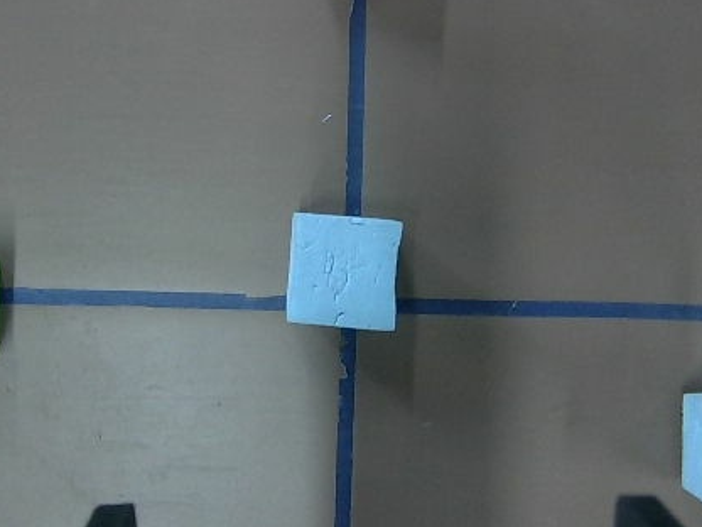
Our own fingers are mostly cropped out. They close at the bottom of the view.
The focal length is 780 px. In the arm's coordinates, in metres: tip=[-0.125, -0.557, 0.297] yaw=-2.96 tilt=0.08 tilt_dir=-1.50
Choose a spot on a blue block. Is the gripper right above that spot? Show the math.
Blue block: pixel (341, 284)
Spot straight below the gripper: (333, 327)
Gap right in the picture ≈ 0.005 m
Gap up in the picture ≈ 0.023 m
Picture right, in the arm's axes = (cos(yaw), sin(yaw)) = (cos(-2.96), sin(-2.96)) = (-0.984, -0.181)
Picture up, in the arm's axes = (-sin(yaw), cos(yaw)) = (0.181, -0.984)
Move = gap right × picture right + gap up × picture up = 0.005 × (-0.984, -0.181) + 0.023 × (0.181, -0.984) = (-0.001, -0.024) m
Target = tip + move = (-0.125, -0.557) + (-0.001, -0.024) = (-0.126, -0.581) m
Length of the move = √((-0.001)² + (-0.024)²) = 0.024 m
Lined up (within 0.02 m)? 0.024 ≥ 0.02, so no
